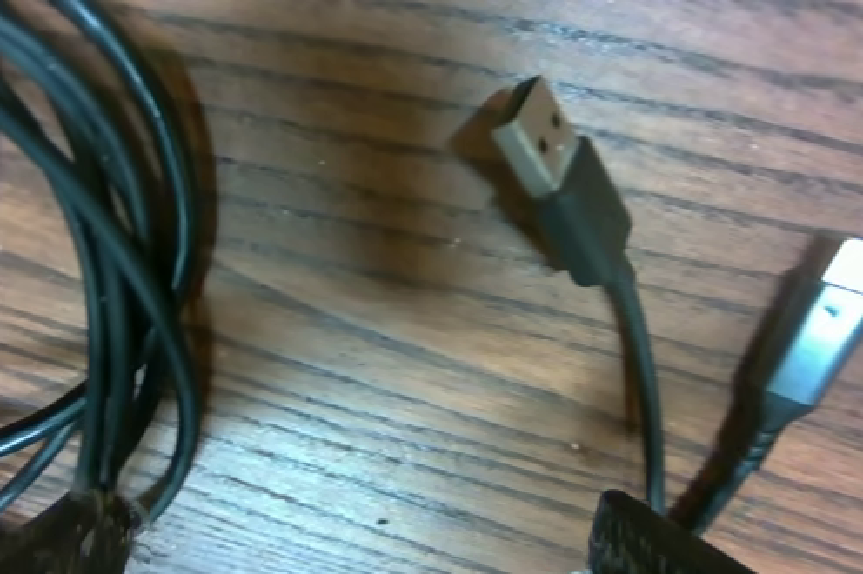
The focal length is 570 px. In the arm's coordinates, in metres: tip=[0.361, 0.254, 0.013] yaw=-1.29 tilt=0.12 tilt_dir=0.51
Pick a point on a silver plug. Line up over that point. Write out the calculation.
Silver plug: at (836, 322)
Where the gripper would land: (369, 457)
Gap right in the image ≈ 0.078 m
Gap up in the image ≈ 0.032 m
Image right, in the arm's axes = (cos(yaw), sin(yaw)) = (cos(-1.29), sin(-1.29)) = (0.277, -0.961)
Image up, in the arm's axes = (-sin(yaw), cos(yaw)) = (0.961, 0.277)
Move = gap right · image right + gap up · image up = 0.078 · (0.277, -0.961) + 0.032 · (0.961, 0.277) = (0.052, -0.066) m
Target = tip + move = (0.361, 0.254) + (0.052, -0.066) = (0.413, 0.188) m
Distance to move = √(0.052² + (-0.066)²) = 0.084 m
Lined up to begin with (within 0.02 m)? 0.084 ≥ 0.02, so no
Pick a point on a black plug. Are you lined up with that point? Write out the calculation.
Black plug: at (555, 166)
Where the gripper would land: (369, 457)
Gap right in the image ≈ 0.027 m
Gap up in the image ≈ 0.057 m
Image right, in the arm's axes = (cos(yaw), sin(yaw)) = (cos(-1.29), sin(-1.29)) = (0.277, -0.961)
Image up, in the arm's axes = (-sin(yaw), cos(yaw)) = (0.961, 0.277)
Move = gap right · image right + gap up · image up = 0.027 · (0.277, -0.961) + 0.057 · (0.961, 0.277) = (0.062, -0.010) m
Target = tip + move = (0.361, 0.254) + (0.062, -0.010) = (0.423, 0.244) m
Distance to move = √(0.062² + (-0.010)²) = 0.063 m
Lined up (within 0.02 m)? 0.063 ≥ 0.02, so no
